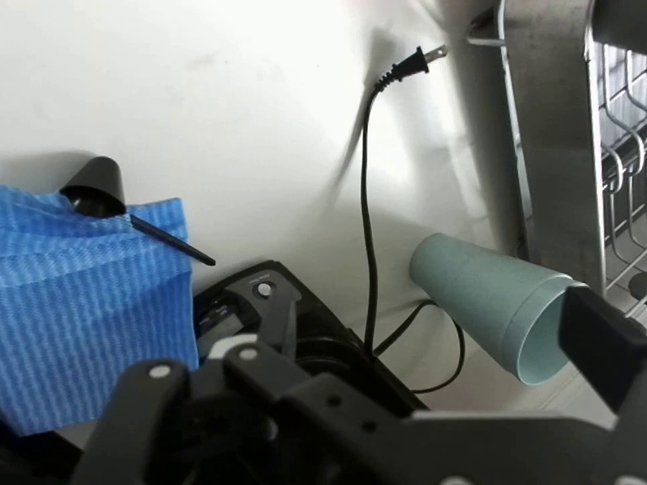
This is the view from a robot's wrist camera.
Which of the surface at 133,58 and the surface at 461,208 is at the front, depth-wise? the surface at 133,58
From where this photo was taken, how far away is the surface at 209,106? around 31.9 centimeters
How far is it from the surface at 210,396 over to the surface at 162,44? around 24.5 centimeters
